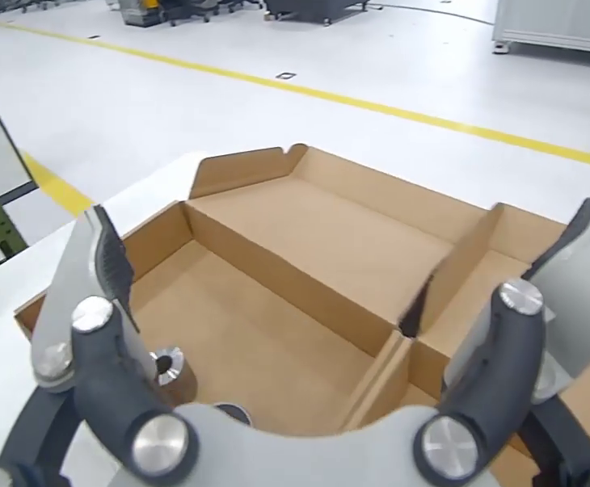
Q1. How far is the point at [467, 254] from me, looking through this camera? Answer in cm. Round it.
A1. 39cm

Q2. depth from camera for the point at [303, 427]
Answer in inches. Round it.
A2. 14in

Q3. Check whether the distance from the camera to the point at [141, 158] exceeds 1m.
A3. Yes

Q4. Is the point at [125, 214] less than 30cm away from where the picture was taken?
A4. No

